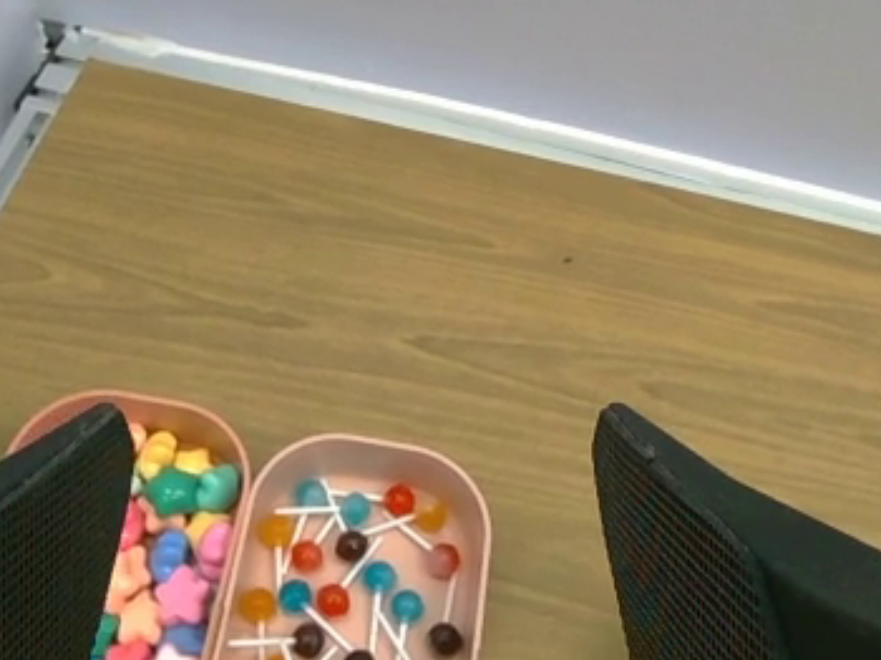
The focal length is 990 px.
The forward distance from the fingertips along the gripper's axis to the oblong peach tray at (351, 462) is 15 centimetres.
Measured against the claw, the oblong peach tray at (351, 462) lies left.
